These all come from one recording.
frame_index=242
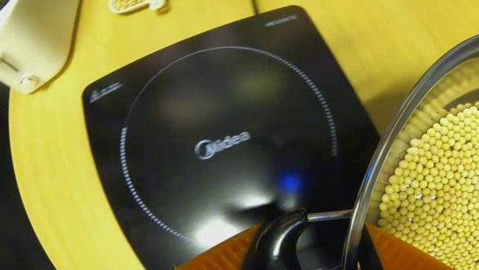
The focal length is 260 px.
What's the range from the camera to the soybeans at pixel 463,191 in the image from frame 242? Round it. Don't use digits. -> fourteen centimetres
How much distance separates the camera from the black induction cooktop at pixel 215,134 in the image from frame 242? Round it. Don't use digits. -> eighteen centimetres
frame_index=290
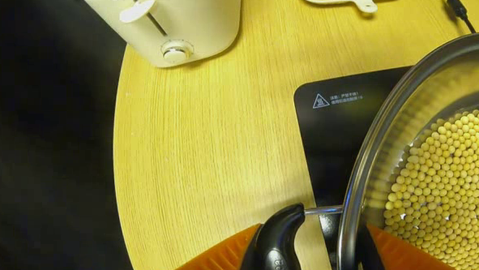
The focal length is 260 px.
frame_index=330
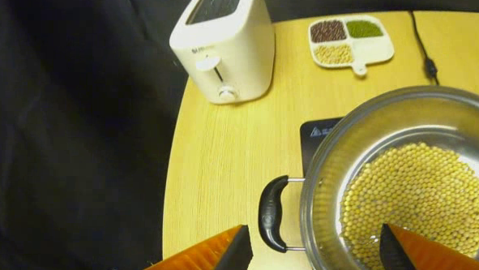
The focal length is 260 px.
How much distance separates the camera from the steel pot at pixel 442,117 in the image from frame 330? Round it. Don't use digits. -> twenty-three centimetres
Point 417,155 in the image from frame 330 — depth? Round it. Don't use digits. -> twenty-five centimetres
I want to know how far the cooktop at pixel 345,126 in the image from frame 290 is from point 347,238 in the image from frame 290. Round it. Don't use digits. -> fourteen centimetres
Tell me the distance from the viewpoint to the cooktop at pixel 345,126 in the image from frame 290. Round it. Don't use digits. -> twenty-three centimetres
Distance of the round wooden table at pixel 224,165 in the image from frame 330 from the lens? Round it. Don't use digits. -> thirty-nine centimetres
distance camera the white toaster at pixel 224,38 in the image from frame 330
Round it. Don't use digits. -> thirty-three centimetres
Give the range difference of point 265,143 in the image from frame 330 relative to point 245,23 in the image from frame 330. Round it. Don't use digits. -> six centimetres
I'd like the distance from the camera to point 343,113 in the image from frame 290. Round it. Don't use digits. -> twenty-three centimetres
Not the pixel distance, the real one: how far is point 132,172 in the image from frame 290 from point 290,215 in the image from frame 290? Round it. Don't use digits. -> twenty-three centimetres
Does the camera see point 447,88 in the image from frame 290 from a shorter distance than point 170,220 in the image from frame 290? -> yes
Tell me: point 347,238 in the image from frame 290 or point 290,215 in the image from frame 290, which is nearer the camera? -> point 347,238 in the image from frame 290
